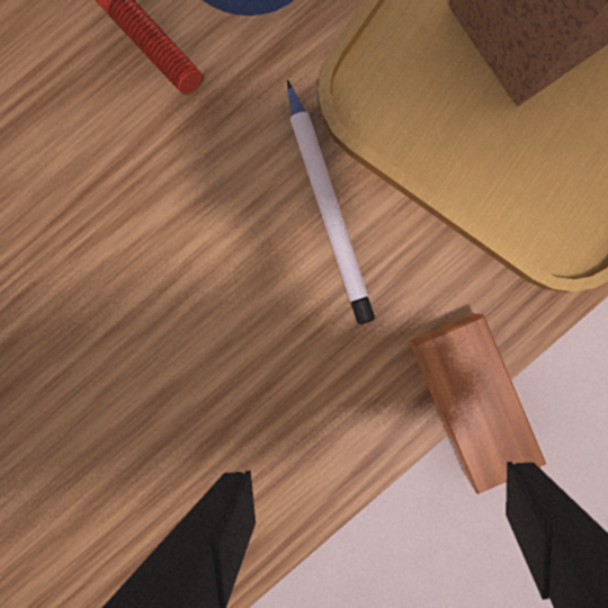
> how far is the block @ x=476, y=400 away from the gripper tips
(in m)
I'd put it at 0.077 m.
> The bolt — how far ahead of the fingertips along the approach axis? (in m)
0.092 m ahead.
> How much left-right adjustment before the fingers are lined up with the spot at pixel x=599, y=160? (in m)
Approximately 0.094 m right.
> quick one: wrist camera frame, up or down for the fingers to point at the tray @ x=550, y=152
The gripper should go up.
